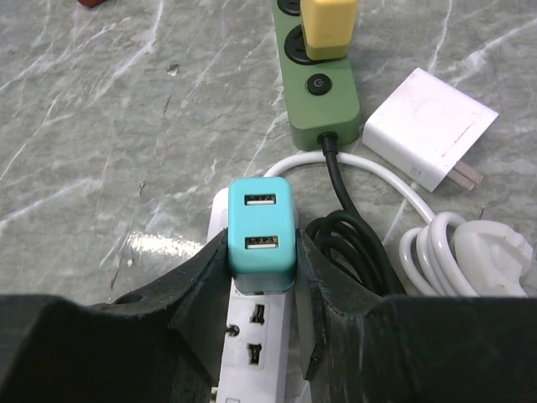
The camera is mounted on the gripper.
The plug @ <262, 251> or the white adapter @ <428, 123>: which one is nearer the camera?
The plug.

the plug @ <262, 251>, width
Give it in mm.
25 millimeters.

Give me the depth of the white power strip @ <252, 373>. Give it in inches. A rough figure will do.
6 inches.

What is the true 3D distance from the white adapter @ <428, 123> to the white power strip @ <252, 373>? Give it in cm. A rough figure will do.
17 centimeters.

